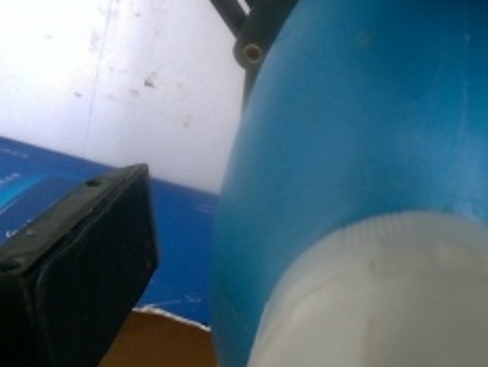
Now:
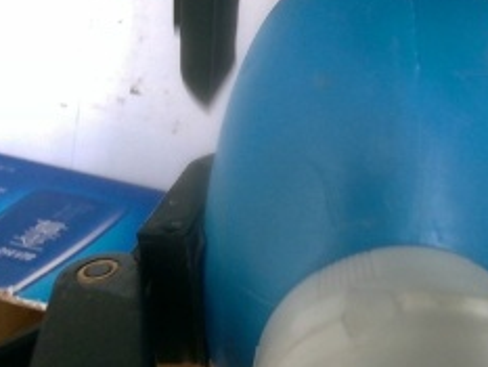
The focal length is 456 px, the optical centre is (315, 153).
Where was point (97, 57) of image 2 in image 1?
[113, 49]
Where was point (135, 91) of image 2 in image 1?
[149, 84]
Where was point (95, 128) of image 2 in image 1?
[108, 119]
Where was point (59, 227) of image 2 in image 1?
hidden
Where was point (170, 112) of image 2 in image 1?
[183, 105]
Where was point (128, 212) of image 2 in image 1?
hidden
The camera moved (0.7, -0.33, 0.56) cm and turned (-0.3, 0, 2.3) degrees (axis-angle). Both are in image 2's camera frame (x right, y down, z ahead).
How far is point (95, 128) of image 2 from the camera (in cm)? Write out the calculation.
In image 1: (108, 119)
Lens distortion: small
Without the rotation = (108, 119) rotated by (0.3, 0, -2.3) degrees = (107, 125)
Parallax in x = 107 - 95 = 12 px
Pixels from centre = 107 - 315 = -208 px
Depth = (focal length * move right - pixels from centre * move ahead) / parallax = (456 * 0.7 - (-208) * 0.56) / 12 = (319.2 - (-116.48)) / 12 = 435.68 / 12 = 36.3 cm
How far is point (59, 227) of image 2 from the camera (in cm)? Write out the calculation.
In image 1: hidden, so can't triangulate
Depth by eye: about 28.3 cm
